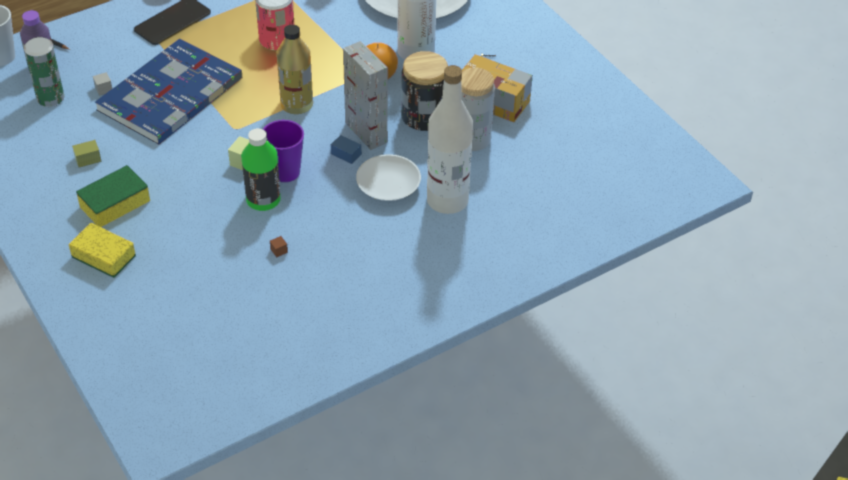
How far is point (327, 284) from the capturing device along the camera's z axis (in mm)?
2360

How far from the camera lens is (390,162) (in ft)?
8.352

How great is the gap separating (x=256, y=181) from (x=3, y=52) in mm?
659

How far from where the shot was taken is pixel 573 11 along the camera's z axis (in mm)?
3999

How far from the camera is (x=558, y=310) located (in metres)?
3.232

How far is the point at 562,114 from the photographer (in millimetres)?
2663

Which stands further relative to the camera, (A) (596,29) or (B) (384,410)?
(A) (596,29)

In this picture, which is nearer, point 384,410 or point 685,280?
point 384,410

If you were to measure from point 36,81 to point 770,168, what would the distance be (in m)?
1.893

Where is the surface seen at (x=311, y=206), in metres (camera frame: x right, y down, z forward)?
(-0.202, -0.060, 2.485)

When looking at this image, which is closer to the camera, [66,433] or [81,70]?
[81,70]

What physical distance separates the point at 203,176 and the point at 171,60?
1.039ft

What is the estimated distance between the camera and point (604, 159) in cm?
258.0

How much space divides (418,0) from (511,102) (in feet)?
0.880

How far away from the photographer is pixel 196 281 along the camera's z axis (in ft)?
7.740

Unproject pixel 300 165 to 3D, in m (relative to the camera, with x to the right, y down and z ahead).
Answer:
(-0.225, -0.136, 2.520)

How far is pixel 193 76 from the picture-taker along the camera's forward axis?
2.689 metres
